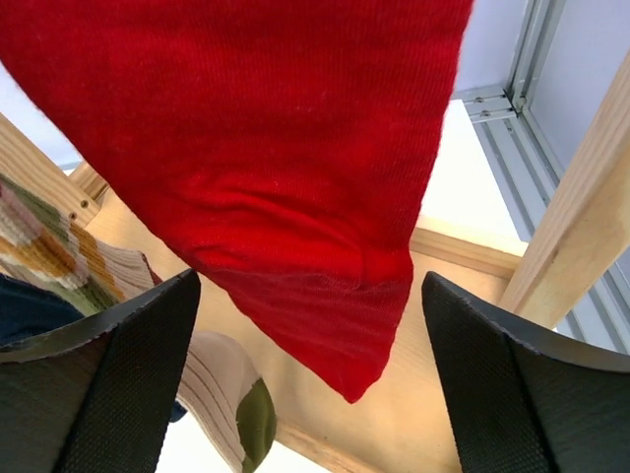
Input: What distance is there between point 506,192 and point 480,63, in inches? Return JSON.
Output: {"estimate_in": 7.9}
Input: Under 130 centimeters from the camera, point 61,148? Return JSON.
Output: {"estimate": true}
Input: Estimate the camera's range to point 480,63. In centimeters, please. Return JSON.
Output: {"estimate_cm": 52.1}
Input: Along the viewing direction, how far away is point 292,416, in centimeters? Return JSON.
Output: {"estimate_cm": 34.0}
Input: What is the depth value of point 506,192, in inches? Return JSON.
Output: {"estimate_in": 17.5}
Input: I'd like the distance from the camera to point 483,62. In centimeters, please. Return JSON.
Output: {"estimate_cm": 52.0}
